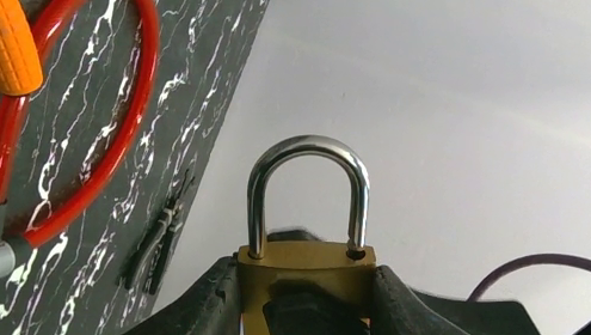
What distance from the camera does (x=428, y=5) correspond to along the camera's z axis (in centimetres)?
82.4

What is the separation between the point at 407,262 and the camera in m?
0.752

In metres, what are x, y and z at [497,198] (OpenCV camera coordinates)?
(0.303, 0.046, 0.763)

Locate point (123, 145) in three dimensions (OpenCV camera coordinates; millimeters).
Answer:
(-146, -18, 448)

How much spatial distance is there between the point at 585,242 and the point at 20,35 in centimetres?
76.3

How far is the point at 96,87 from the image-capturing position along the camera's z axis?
392mm

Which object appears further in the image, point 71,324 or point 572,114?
point 572,114

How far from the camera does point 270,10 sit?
830mm

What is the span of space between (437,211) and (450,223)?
0.026 m

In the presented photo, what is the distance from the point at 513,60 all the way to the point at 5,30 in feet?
2.405

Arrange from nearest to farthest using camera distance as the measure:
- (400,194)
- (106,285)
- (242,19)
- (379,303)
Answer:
(379,303) → (106,285) → (242,19) → (400,194)

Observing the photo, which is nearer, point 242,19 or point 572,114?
point 242,19

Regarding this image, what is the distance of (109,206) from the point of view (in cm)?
47.9

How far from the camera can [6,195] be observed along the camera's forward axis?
0.326 m

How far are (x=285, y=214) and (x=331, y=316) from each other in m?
0.638

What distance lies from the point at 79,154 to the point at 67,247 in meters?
0.082

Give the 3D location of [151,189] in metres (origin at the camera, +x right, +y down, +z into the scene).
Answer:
(-0.158, 0.025, 0.573)

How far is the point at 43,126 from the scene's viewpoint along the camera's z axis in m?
0.342

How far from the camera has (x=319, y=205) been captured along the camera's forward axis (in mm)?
774

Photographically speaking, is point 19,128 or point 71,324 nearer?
point 19,128

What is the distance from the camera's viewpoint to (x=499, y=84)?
79.5cm

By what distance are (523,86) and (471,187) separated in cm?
17.8

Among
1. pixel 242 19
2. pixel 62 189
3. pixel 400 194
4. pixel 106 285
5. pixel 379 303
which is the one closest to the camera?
pixel 379 303
